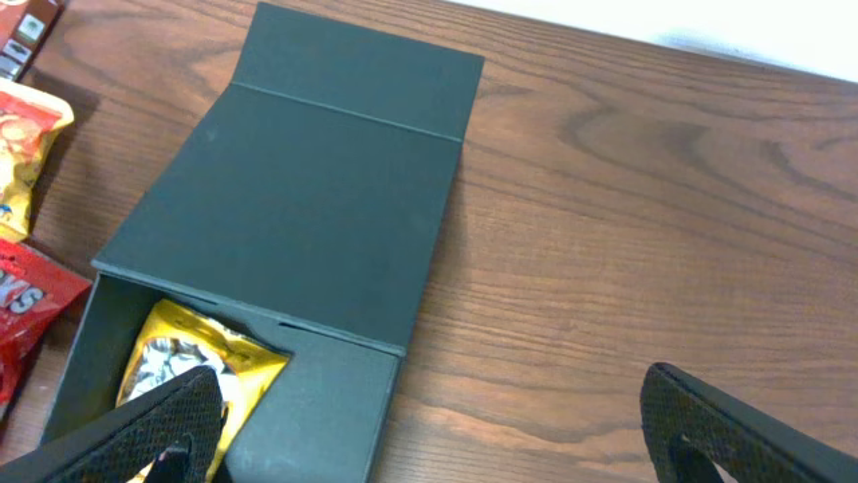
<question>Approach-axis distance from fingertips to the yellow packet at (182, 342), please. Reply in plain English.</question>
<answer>In the gripper's forward direction, the gap from the tips to the yellow packet at (182, 342) measures 18.2cm.</answer>
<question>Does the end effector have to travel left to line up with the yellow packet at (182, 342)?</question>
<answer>yes</answer>
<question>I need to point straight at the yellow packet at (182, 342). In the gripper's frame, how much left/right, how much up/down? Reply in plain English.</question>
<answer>To center the yellow packet at (182, 342) on the tool axis, the gripper moves 17.7cm to the left and 12.8cm down.</answer>
